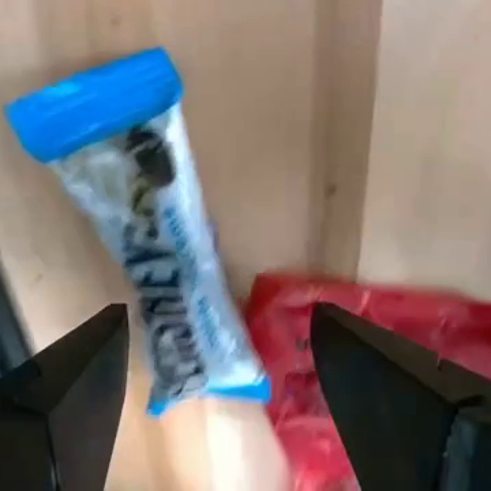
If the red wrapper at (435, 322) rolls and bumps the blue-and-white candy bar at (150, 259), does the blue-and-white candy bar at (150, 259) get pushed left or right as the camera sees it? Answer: left
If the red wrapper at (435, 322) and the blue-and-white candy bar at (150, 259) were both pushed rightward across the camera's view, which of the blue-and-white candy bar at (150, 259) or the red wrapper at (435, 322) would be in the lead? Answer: the red wrapper
